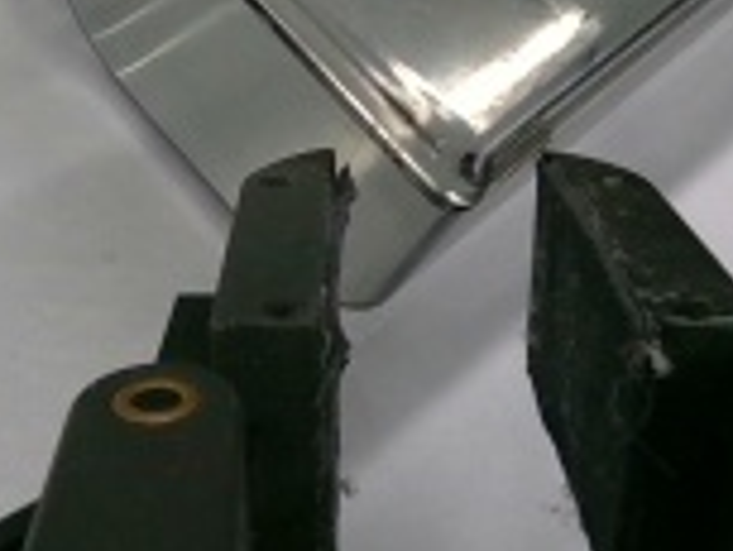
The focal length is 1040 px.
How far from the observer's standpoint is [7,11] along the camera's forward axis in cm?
13.9

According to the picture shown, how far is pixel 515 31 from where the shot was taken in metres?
0.156

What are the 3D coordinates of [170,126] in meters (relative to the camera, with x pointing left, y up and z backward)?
(0.025, 0.019, -0.133)

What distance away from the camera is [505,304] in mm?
143

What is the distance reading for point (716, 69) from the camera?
0.167 metres

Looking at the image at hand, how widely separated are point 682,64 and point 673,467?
107mm

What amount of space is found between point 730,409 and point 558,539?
66mm

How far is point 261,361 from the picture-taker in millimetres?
72

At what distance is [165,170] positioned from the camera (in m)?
0.137

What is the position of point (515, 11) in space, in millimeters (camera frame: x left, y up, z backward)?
(-22, 40, -157)

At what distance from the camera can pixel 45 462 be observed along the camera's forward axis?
121mm

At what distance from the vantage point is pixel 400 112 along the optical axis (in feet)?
0.279

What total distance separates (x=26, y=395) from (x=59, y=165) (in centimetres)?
3.0

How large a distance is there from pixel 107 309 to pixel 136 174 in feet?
0.061

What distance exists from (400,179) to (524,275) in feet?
0.196

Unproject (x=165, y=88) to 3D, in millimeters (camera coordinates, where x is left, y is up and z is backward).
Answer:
(25, 23, -128)

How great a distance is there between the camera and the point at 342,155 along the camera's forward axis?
0.095 meters

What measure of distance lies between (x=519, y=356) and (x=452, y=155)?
0.200 feet
